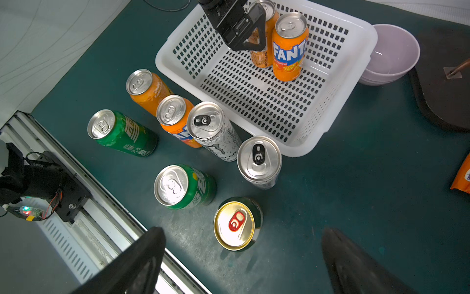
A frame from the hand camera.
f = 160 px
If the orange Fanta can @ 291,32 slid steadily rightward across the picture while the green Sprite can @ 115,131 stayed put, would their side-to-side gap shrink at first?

no

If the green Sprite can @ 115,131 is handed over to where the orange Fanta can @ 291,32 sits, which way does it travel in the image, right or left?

right

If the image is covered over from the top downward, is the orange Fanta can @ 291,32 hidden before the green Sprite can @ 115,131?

yes

